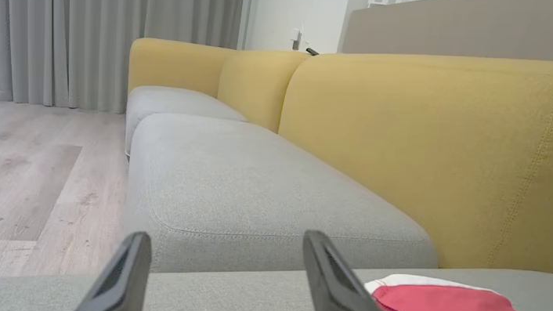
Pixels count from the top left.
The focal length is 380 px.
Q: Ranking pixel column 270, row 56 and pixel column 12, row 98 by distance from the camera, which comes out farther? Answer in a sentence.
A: Pixel column 12, row 98 sits farther back.
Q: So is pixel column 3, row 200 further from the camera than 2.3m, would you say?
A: No
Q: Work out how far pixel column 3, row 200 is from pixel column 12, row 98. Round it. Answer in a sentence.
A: It's about 2.3m.
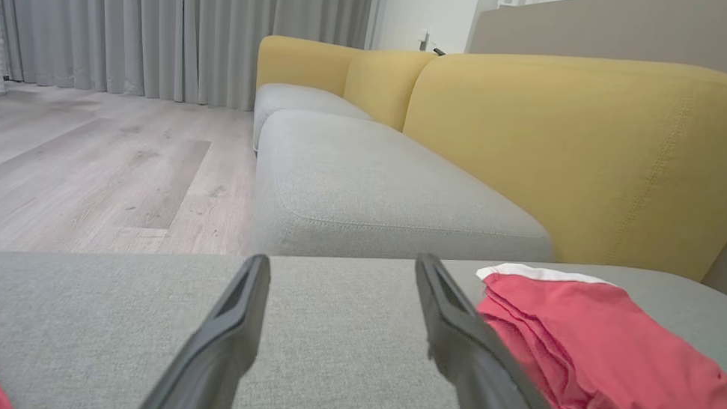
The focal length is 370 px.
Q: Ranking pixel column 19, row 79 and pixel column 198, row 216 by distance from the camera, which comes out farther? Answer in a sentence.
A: Pixel column 19, row 79 sits farther back.
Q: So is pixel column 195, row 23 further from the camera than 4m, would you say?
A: No
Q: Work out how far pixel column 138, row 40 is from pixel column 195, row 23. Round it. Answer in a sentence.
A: It's about 0.5m.
